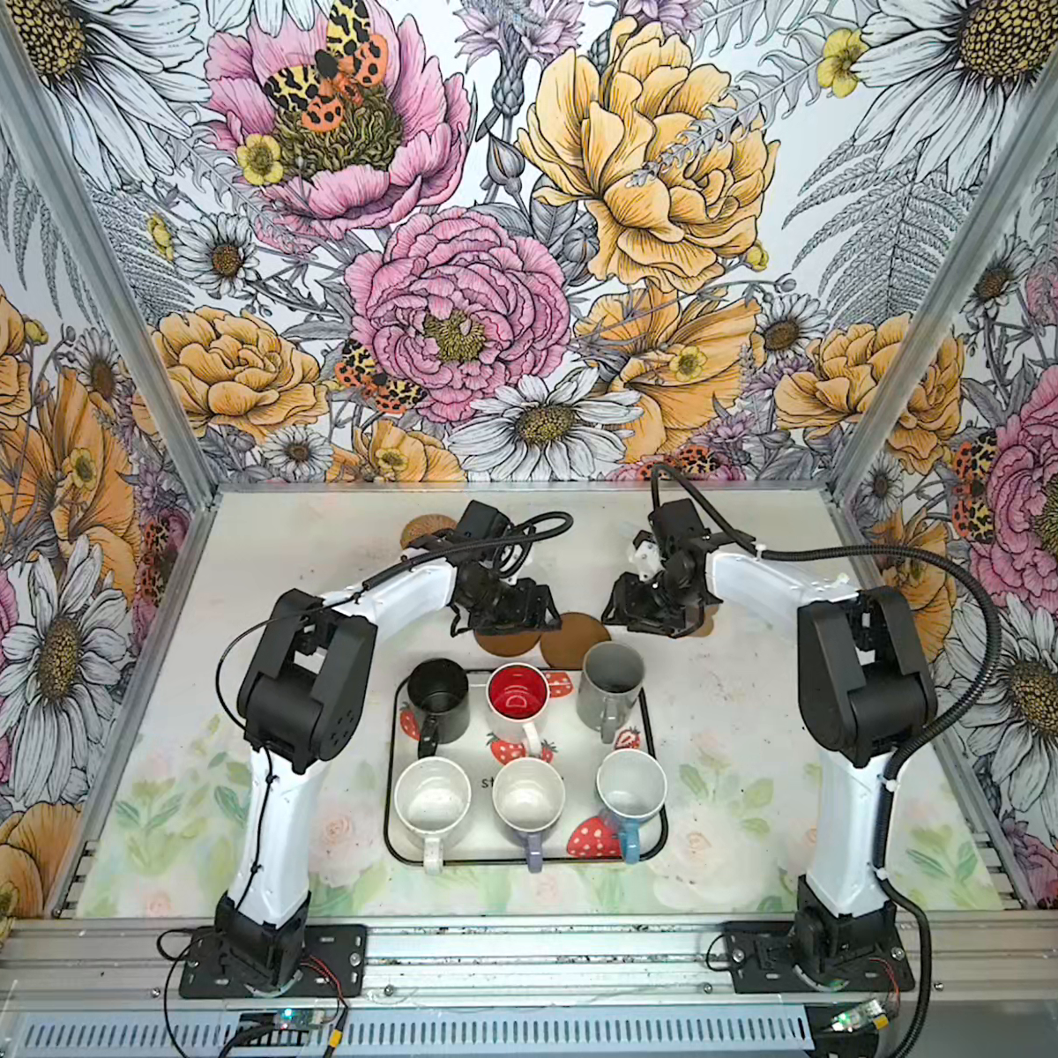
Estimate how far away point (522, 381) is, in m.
1.116
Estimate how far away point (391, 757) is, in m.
0.891
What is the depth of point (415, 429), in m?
1.192
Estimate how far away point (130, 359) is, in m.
1.031
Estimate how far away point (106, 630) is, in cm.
97.3
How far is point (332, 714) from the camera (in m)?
0.562
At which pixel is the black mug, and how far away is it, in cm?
(438, 690), 93.3 cm
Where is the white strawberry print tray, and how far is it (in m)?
(575, 748), 0.929 m
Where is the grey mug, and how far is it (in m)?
(607, 693), 0.841 m
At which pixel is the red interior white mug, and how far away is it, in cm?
(517, 694), 94.9 cm
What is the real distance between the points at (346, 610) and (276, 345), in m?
0.640
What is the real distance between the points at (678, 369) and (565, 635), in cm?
47.4
